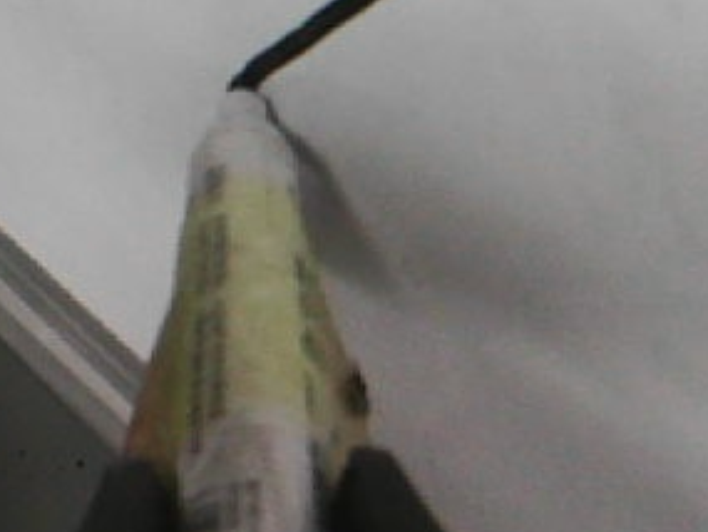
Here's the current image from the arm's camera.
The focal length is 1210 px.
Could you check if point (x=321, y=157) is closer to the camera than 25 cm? Yes.
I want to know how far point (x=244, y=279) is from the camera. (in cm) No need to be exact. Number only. 13
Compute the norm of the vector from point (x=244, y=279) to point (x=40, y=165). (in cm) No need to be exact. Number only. 10
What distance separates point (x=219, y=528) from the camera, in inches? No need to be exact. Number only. 4
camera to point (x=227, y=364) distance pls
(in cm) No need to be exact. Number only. 12
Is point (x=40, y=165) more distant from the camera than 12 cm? Yes.
